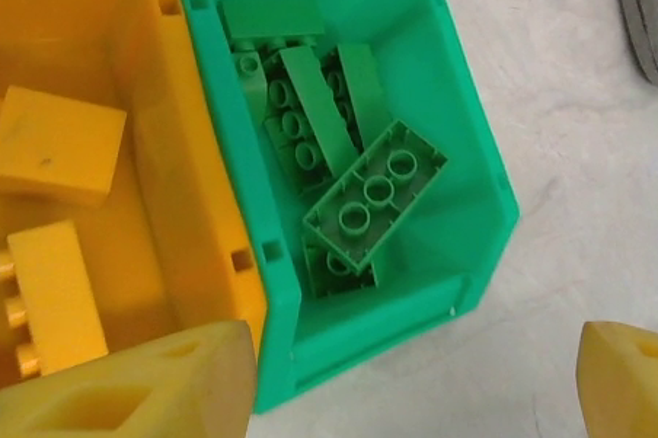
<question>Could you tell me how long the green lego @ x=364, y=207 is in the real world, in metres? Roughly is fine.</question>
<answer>0.06 metres</answer>
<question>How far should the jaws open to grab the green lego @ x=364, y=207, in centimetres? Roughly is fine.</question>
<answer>3 centimetres</answer>
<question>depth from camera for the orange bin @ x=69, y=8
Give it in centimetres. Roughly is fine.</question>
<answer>21 centimetres</answer>
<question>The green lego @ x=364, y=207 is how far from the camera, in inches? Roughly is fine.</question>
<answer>10 inches</answer>
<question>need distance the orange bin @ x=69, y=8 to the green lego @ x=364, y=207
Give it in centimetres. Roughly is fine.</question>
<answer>14 centimetres</answer>
